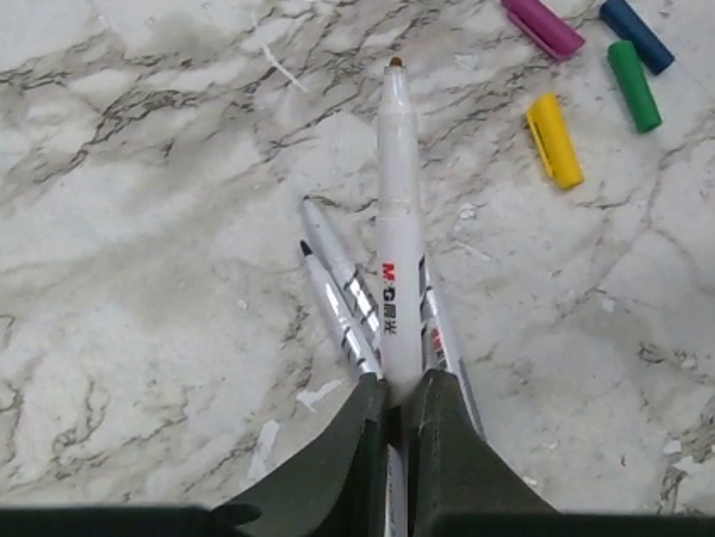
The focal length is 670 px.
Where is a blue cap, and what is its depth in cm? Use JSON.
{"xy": [615, 12], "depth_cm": 30.3}
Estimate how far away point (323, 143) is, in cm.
27.0
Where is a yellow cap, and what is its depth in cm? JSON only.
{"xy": [544, 114], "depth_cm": 28.5}
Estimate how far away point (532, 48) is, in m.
0.30
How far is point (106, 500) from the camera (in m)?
0.23
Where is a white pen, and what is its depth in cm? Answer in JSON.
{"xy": [321, 237], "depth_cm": 25.7}
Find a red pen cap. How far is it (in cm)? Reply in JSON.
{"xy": [537, 21], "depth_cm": 29.3}
